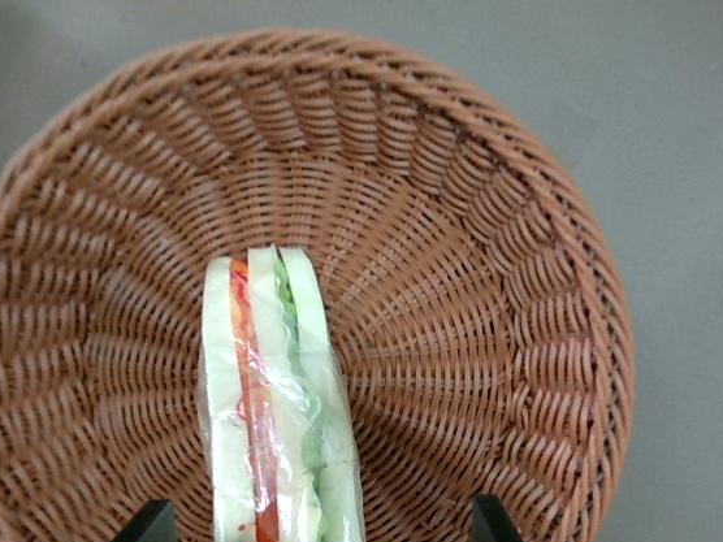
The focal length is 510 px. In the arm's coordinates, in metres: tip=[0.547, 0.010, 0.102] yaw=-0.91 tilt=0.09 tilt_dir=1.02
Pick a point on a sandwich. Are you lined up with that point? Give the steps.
Sandwich: at (277, 442)
Going straight down, the gripper lands at: (321, 475)
Gap right in the image ≈ -0.016 m
Gap up in the image ≈ 0.010 m
Image right, in the arm's axes = (cos(yaw), sin(yaw)) = (cos(-0.91), sin(-0.91)) = (0.614, -0.790)
Image up, in the arm's axes = (-sin(yaw), cos(yaw)) = (0.790, 0.614)
Move = gap right × image right + gap up × image up = -0.016 × (0.614, -0.790) + 0.010 × (0.790, 0.614) = (-0.002, 0.019) m
New position = tip + move = (0.547, 0.010) + (-0.002, 0.019) = (0.545, 0.029) m
Distance to move = √((-0.002)² + 0.019²) = 0.019 m
Lined up (within 0.02 m)? 0.019 < 0.02, so yes
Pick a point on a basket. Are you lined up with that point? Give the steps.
Basket: at (484, 233)
Going straight down, the gripper lands at: (321, 475)
Gap right in the image ≈ 0.072 m
Gap up in the image ≈ 0.086 m
Image right, in the arm's axes = (cos(yaw), sin(yaw)) = (cos(-0.91), sin(-0.91)) = (0.614, -0.790)
Image up, in the arm's axes = (-sin(yaw), cos(yaw)) = (0.790, 0.614)
Move = gap right × image right + gap up × image up = 0.072 × (0.614, -0.790) + 0.086 × (0.790, 0.614) = (0.112, -0.004) m
New position = tip + move = (0.547, 0.010) + (0.112, -0.004) = (0.659, 0.006) m
Distance to move = √(0.112² + (-0.004)²) = 0.112 m
Lined up (within 0.02 m)? 0.112 ≥ 0.02, so no
